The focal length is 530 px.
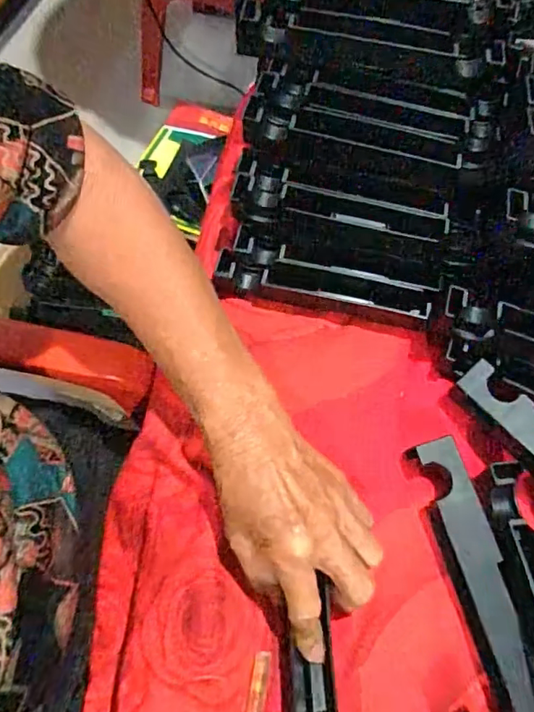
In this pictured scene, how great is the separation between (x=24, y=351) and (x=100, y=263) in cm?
14.1

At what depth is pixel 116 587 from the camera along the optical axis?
42.9 cm

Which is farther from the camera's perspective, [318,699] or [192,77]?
[192,77]

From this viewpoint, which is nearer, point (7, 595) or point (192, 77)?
point (7, 595)

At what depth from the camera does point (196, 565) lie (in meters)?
0.357

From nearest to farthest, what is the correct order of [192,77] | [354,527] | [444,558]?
[354,527], [444,558], [192,77]

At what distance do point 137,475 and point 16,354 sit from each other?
12.8cm

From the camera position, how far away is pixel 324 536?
1.013ft

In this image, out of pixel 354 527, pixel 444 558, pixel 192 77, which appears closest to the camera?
pixel 354 527

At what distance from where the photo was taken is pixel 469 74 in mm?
367

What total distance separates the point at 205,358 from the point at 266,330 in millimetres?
91

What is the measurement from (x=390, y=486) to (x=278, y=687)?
131 mm

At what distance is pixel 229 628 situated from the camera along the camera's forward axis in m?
0.349

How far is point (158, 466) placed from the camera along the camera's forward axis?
0.394m

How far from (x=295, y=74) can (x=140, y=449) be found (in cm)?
29.7

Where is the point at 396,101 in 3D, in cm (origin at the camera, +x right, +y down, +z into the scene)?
(9.8, -19.3, 37.5)

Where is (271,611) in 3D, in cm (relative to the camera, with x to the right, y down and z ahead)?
(0.5, 15.2, 35.1)

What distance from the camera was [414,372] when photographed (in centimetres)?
39.5

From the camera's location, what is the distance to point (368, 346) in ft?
1.316

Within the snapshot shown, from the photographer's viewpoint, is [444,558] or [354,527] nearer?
[354,527]

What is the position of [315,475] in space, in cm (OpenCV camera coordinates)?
(2.9, 6.8, 32.4)

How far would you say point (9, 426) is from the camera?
41.2 cm

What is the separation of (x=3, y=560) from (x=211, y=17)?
126.6 cm
